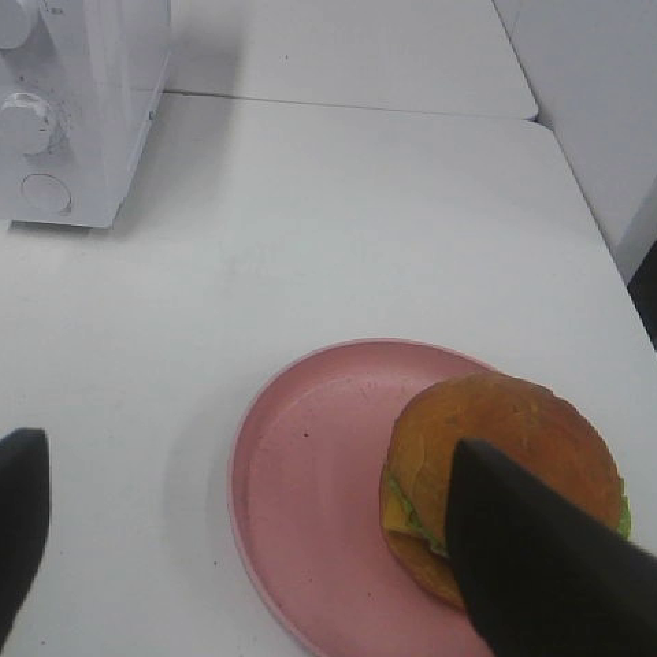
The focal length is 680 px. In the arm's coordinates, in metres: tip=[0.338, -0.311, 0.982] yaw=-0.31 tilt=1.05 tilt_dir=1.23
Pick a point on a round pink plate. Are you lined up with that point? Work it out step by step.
Round pink plate: at (305, 479)
Spot straight below the gripper: below the picture
Error right in the picture ≈ 0.046 m
Error up in the picture ≈ 0.115 m
Picture right, in the arm's axes = (cos(yaw), sin(yaw)) = (cos(-0.31), sin(-0.31)) = (0.952, -0.305)
Picture up, in the arm's axes = (-sin(yaw), cos(yaw)) = (0.305, 0.952)
Move = error right × picture right + error up × picture up = 0.046 × (0.952, -0.305) + 0.115 × (0.305, 0.952) = (0.079, 0.095) m
Goal = tip + move = (0.338, -0.311) + (0.079, 0.095) = (0.417, -0.216) m
Distance to move = √(0.079² + 0.095²) = 0.124 m
Lined up (within 0.02 m)? 0.124 ≥ 0.02, so no
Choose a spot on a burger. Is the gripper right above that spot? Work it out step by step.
Burger: at (524, 419)
Spot straight below the gripper: below the picture
Error right in the picture ≈ 0.123 m
Error up in the picture ≈ 0.092 m
Picture right, in the arm's axes = (cos(yaw), sin(yaw)) = (cos(-0.31), sin(-0.31)) = (0.952, -0.305)
Picture up, in the arm's axes = (-sin(yaw), cos(yaw)) = (0.305, 0.952)
Move = error right × picture right + error up × picture up = 0.123 × (0.952, -0.305) + 0.092 × (0.305, 0.952) = (0.145, 0.050) m
Goal = tip + move = (0.338, -0.311) + (0.145, 0.050) = (0.483, -0.261) m
Distance to move = √(0.145² + 0.050²) = 0.153 m
Lined up (within 0.02 m)? 0.153 ≥ 0.02, so no
